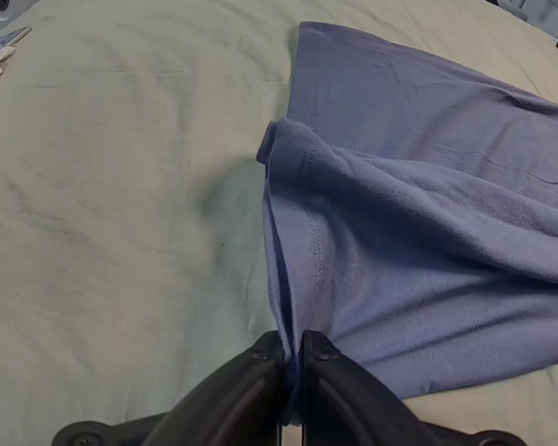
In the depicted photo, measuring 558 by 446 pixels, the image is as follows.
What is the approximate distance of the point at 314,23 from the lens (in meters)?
0.259

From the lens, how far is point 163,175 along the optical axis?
165 mm

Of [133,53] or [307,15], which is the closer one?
[133,53]

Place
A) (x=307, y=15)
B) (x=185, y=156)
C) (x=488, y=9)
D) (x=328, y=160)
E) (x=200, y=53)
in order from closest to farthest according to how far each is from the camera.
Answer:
1. (x=328, y=160)
2. (x=185, y=156)
3. (x=200, y=53)
4. (x=307, y=15)
5. (x=488, y=9)

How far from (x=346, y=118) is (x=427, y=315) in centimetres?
14.6

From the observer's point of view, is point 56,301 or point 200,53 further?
point 200,53

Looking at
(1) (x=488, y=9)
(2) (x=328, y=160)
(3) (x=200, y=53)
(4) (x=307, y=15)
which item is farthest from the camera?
(1) (x=488, y=9)

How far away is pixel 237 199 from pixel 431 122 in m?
0.170

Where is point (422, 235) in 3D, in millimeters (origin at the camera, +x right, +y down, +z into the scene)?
(85, 8, 153)

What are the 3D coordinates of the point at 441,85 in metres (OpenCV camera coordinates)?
(0.159, -0.137, 0.227)

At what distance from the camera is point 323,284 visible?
14.0cm

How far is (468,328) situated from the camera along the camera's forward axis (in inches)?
5.45

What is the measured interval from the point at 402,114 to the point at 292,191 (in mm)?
121

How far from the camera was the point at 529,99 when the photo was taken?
0.760 ft

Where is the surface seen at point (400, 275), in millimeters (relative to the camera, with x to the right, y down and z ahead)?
(68, 30, 149)

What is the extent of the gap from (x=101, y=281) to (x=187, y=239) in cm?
5.5

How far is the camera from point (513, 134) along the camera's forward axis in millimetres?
210

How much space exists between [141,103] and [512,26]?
868mm

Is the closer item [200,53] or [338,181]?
[338,181]

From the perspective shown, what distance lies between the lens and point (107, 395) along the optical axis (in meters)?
0.109

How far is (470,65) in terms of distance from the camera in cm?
26.5

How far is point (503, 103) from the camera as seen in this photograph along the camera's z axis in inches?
9.07

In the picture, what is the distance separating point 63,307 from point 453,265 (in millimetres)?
230
